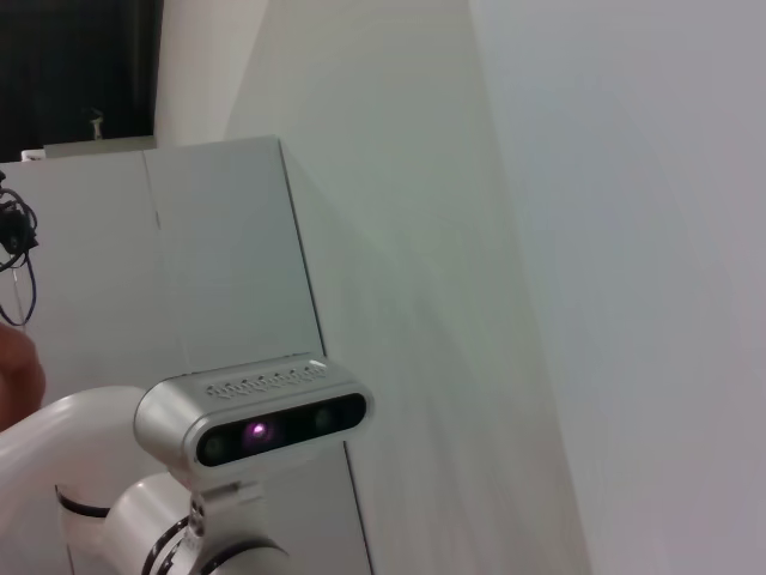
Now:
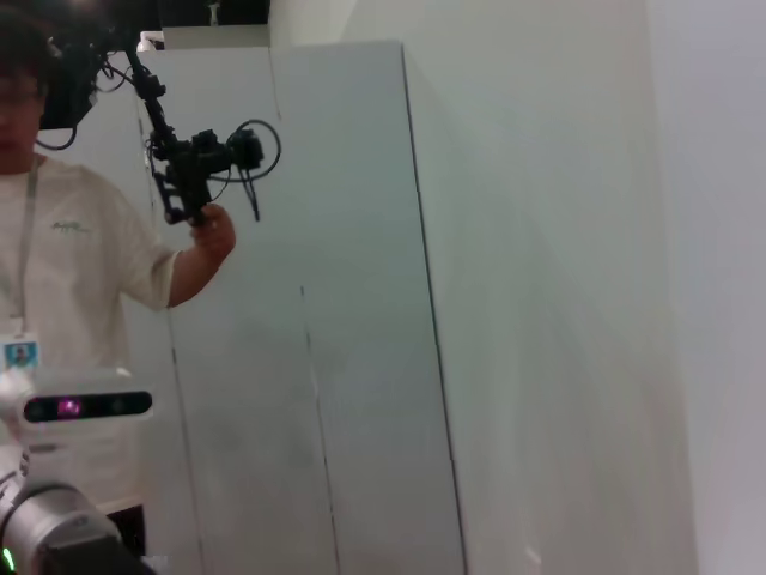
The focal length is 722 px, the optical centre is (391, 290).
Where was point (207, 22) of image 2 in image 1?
[91, 137]
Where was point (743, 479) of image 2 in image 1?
[640, 541]
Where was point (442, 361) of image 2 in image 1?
[349, 455]
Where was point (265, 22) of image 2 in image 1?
[151, 133]
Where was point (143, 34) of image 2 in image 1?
[23, 153]
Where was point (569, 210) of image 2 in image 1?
[451, 284]
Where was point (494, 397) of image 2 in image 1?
[404, 487]
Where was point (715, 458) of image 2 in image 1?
[610, 521]
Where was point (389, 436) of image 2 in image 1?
[300, 545]
